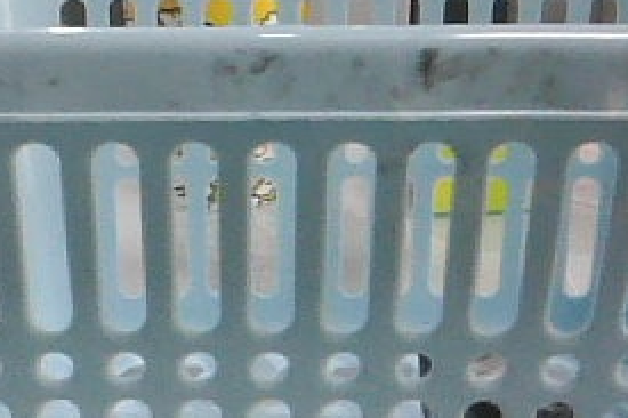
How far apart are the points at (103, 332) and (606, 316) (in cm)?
13.0
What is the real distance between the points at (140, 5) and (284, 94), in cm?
22.2
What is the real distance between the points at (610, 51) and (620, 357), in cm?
9.0
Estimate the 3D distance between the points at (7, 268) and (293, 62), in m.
0.093
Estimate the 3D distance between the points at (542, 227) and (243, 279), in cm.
7.5
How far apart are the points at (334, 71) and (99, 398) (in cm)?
11.4
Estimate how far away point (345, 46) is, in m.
0.238
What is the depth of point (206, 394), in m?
0.300
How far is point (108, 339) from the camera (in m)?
0.294
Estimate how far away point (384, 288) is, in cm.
28.4
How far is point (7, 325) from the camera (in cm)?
29.1
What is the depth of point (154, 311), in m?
0.290
